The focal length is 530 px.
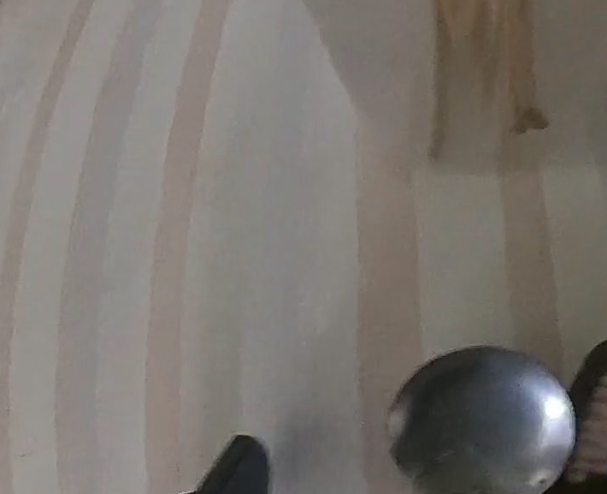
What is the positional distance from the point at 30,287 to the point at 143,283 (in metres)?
0.053

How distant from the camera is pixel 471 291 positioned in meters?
0.120

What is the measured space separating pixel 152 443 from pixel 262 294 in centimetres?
5.2

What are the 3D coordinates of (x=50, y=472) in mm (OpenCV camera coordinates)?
(-86, 67, 144)

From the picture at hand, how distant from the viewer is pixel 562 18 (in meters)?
0.072

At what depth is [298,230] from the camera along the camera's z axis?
0.459ft

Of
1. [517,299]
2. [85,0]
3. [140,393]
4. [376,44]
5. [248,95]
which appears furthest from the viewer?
[85,0]

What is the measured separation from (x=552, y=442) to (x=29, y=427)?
0.517 feet

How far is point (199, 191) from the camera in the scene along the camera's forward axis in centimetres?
15.5

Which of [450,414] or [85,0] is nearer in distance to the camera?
[450,414]

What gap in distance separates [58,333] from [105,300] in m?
0.023

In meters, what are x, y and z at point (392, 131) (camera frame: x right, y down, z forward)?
(0.024, -0.032, 0.141)

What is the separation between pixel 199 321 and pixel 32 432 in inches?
2.99

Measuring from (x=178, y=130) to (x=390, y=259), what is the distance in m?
0.084

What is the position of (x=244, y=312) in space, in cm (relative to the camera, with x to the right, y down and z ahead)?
(-1.6, 1.7, 13.8)

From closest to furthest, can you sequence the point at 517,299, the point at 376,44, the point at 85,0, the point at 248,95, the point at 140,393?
the point at 376,44, the point at 517,299, the point at 140,393, the point at 248,95, the point at 85,0

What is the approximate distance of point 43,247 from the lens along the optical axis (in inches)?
6.74

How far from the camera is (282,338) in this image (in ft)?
0.432

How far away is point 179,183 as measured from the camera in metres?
0.158

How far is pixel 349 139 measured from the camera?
0.473 ft

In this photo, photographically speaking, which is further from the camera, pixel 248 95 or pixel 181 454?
pixel 248 95

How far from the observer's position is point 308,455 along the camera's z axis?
0.395 ft

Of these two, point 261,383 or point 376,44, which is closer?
point 376,44
